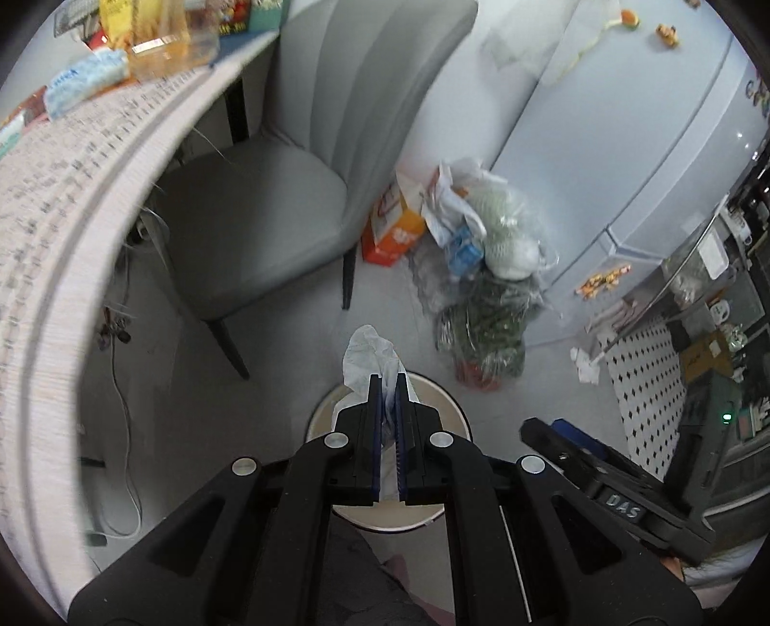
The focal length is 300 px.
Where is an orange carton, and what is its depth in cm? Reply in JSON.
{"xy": [397, 225], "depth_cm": 87.8}
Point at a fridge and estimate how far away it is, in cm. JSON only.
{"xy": [613, 149], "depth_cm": 45.3}
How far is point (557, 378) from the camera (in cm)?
101.3
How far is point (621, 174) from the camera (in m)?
0.46
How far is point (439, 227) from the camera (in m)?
0.84
